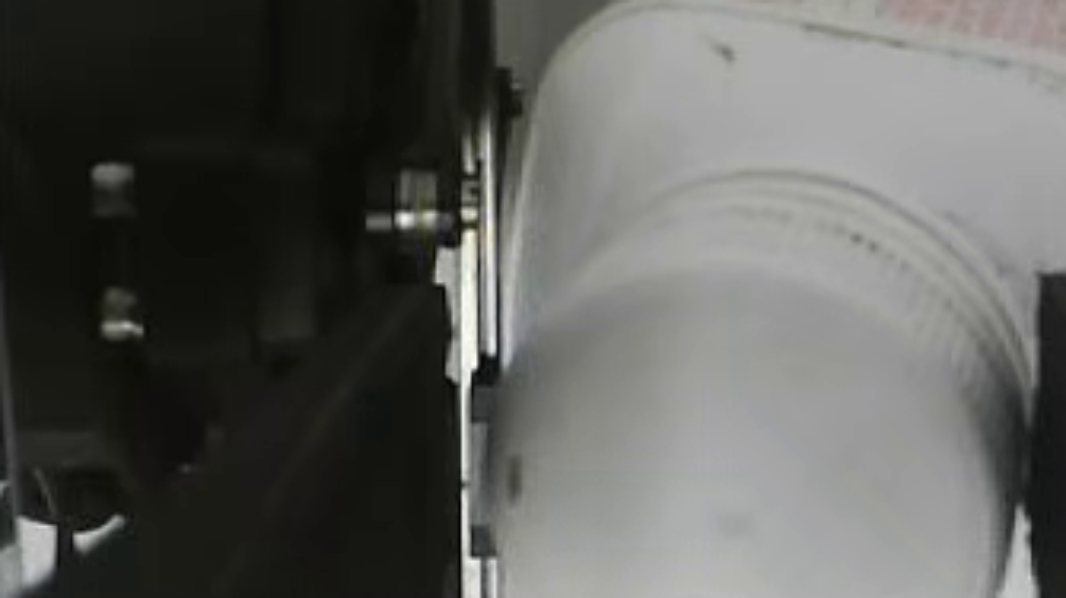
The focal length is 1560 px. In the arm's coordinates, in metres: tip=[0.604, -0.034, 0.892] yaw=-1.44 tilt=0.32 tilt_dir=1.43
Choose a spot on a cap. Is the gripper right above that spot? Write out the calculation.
Cap: at (755, 491)
Spot straight below the gripper: (739, 403)
Offset right in the image: about 0.004 m
Offset up in the image: about -0.002 m
Image right, in the arm's axes = (cos(yaw), sin(yaw)) = (cos(-1.44), sin(-1.44)) = (0.130, -0.991)
Image up, in the arm's axes = (-sin(yaw), cos(yaw)) = (0.991, 0.130)
Move = offset right * image right + offset up * image up = 0.004 * (0.130, -0.991) + (-0.002) * (0.991, 0.130) = (-0.001, -0.004) m
New position = tip + move = (0.604, -0.034) + (-0.001, -0.004) = (0.603, -0.038) m
Length of the move = sqrt((-0.001)^2 + (-0.004)^2) = 0.004 m
Lined up (within 0.02 m)? 0.004 < 0.02, so yes
